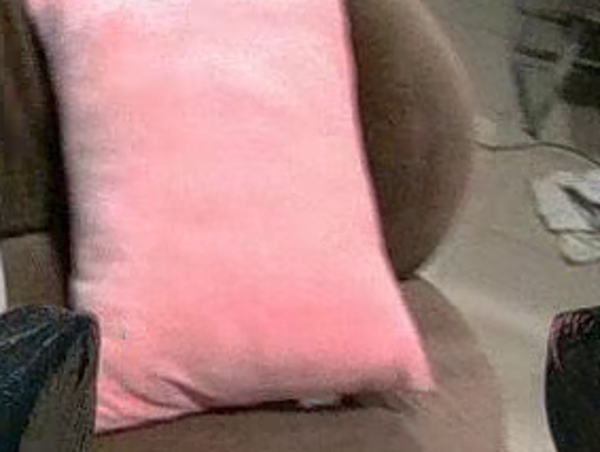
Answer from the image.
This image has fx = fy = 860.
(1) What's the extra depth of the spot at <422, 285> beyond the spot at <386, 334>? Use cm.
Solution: 26.9 centimetres
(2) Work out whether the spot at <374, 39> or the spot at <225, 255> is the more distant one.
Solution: the spot at <374, 39>
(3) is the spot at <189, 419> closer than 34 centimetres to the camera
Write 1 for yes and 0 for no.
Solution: 0
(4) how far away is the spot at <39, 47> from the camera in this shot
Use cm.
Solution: 75.4 centimetres
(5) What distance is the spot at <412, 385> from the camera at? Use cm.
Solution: 64.5 centimetres
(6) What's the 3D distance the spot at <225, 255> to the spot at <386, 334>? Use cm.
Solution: 13.0 centimetres
